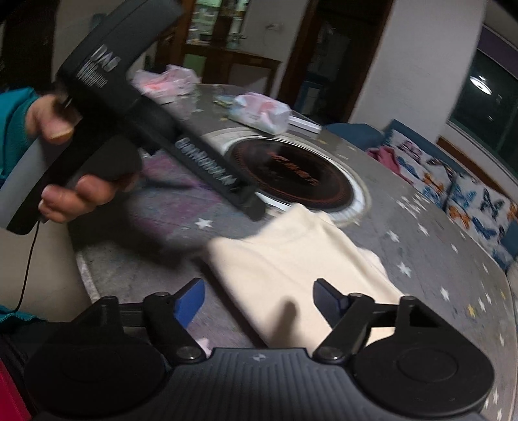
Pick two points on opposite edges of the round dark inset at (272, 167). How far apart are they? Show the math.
Actual size: about 23.0 cm
Edges: (227, 152), (352, 195)
Apparent size = sqrt((352 - 227)^2 + (195 - 152)^2) = 132 px
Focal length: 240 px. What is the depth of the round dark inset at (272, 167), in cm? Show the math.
Distance from the camera = focal length * actual size / apparent size = 240 * 23.0 / 132 = 41.8 cm
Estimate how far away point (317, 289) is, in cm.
12.5
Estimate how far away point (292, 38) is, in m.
1.881
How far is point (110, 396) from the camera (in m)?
0.032
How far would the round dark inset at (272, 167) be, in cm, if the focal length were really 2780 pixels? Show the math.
Distance from the camera = focal length * actual size / apparent size = 2780 * 23.0 / 132 = 484.4 cm
